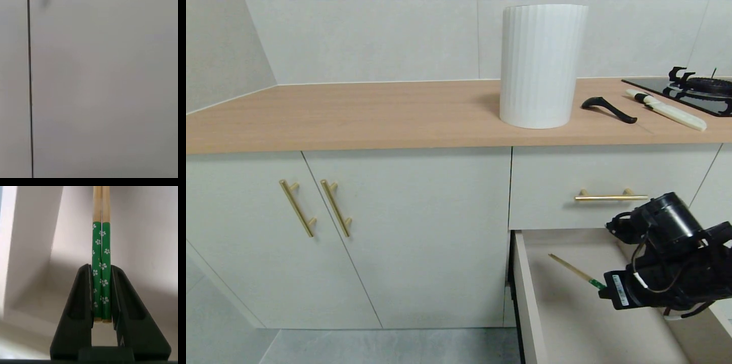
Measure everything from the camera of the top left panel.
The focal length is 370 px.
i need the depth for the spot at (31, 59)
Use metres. Around 0.537 m.
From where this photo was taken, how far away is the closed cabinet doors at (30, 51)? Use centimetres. Around 53.2 cm.
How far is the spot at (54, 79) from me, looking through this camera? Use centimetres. Around 56.1 cm.
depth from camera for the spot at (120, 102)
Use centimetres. Around 59.8 cm.
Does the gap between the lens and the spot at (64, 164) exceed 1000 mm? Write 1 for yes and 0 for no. 0
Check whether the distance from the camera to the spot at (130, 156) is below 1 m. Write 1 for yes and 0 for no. 1
